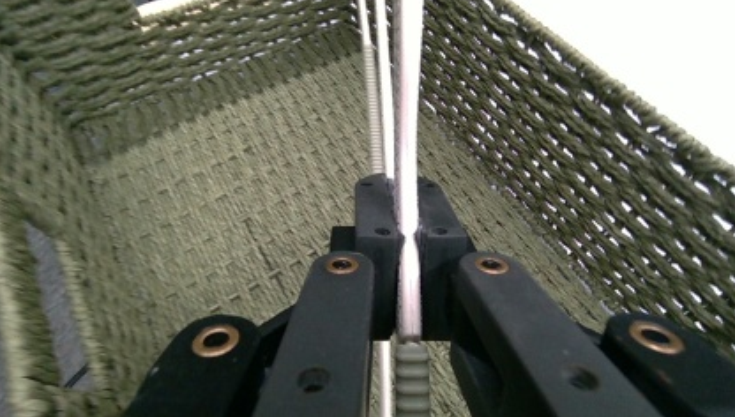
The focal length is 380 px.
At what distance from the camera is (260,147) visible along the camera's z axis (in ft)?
0.961

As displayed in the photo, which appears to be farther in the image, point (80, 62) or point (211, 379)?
point (80, 62)

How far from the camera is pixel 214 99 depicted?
314 millimetres

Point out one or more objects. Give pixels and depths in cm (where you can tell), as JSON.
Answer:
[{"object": "hanger", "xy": [405, 129]}, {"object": "basket floor", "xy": [234, 198], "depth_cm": 27.1}]

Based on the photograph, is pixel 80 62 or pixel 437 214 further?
pixel 80 62

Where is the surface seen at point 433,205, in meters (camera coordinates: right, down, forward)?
(0.017, -0.001, 0.099)

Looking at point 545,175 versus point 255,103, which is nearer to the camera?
point 545,175

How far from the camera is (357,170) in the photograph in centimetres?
28.7

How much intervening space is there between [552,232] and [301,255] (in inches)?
6.70

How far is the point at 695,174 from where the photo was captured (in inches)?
6.60

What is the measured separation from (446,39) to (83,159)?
27.5 centimetres

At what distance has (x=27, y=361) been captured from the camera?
128 mm

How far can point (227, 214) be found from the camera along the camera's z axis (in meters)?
0.264

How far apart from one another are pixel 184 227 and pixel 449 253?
224mm

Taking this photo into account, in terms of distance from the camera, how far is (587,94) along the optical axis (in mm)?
193

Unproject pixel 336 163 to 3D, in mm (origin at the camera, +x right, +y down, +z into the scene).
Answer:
(-23, -34, 289)

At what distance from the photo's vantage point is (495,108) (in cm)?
25.2

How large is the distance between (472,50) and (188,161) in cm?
21.6
